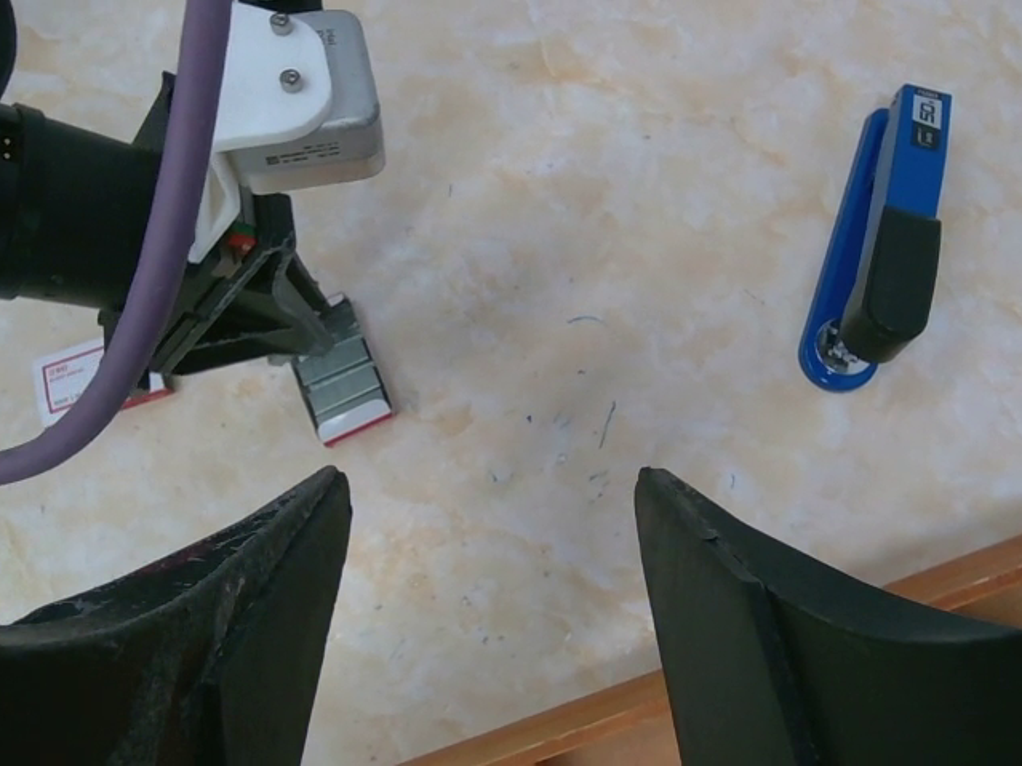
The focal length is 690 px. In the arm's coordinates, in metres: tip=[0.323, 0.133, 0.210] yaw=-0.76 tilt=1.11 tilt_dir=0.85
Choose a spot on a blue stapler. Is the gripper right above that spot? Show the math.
Blue stapler: at (883, 239)
Spot straight below the gripper: (527, 523)
Error right in the image ~ 0.155 m
Error up in the image ~ 0.117 m
Image right, in the arm's axes = (cos(yaw), sin(yaw)) = (cos(-0.76), sin(-0.76)) = (0.725, -0.689)
Image up, in the arm's axes = (-sin(yaw), cos(yaw)) = (0.689, 0.725)
Move = error right * image right + error up * image up = 0.155 * (0.725, -0.689) + 0.117 * (0.689, 0.725) = (0.193, -0.022) m
Target = tip + move = (0.323, 0.133) + (0.193, -0.022) = (0.516, 0.111) m
Distance to move = sqrt(0.193**2 + (-0.022)**2) = 0.194 m
Lined up (within 0.02 m)? 0.194 >= 0.02, so no
